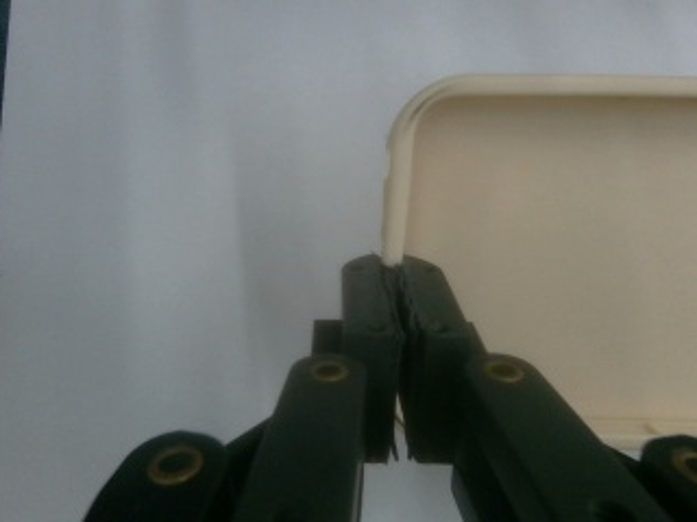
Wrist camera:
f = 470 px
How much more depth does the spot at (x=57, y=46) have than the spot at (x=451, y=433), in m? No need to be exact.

0.10

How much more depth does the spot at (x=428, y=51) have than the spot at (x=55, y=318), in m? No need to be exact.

0.06

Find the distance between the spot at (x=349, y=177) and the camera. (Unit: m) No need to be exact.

0.19

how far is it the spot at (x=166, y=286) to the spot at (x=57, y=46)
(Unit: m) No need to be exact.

0.10

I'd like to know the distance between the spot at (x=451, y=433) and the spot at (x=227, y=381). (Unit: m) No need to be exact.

0.10

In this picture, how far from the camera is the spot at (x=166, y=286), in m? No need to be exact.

0.16

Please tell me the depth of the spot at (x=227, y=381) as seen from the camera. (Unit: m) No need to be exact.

0.16

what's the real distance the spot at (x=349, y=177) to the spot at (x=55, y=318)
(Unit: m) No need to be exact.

0.11

